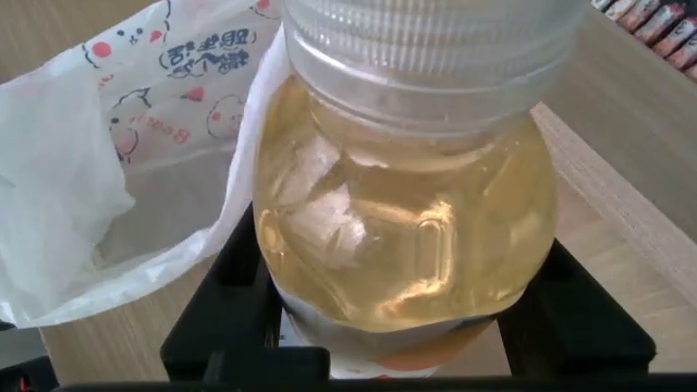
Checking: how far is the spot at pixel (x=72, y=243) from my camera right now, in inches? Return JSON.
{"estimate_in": 11.9}
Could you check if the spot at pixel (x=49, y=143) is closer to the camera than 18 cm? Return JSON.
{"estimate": false}
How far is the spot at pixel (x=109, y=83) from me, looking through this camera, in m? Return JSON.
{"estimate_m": 0.285}
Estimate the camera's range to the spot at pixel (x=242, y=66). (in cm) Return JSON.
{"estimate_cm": 38.1}
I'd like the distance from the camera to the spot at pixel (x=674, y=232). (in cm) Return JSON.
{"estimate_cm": 20.3}
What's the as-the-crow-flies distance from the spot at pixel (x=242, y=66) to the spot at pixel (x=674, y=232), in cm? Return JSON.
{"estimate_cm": 38.8}
